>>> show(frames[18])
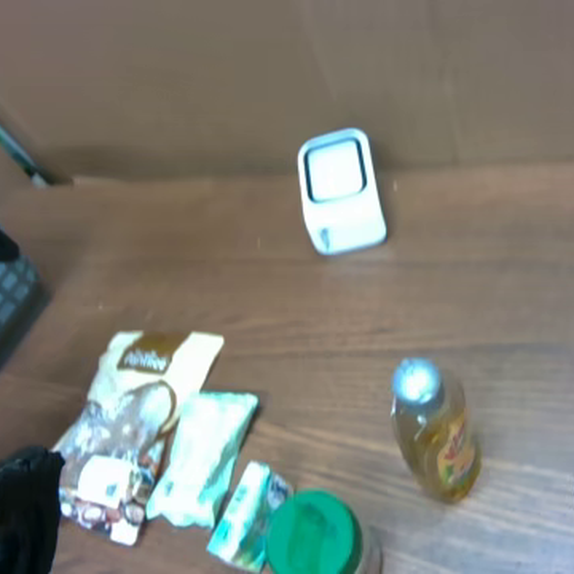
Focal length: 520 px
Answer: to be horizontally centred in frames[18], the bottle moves left.
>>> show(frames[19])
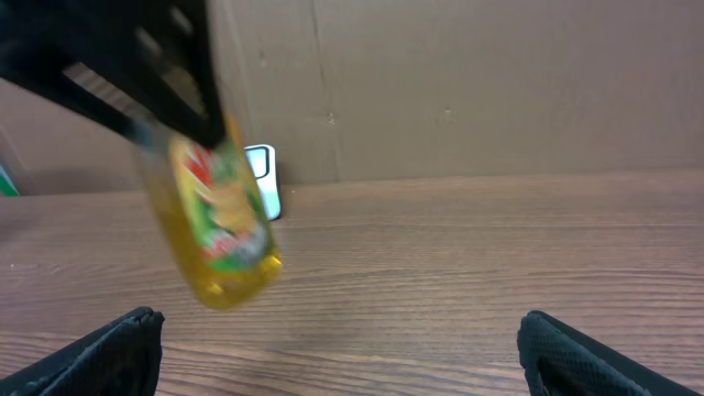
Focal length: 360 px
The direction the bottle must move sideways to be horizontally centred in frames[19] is right.
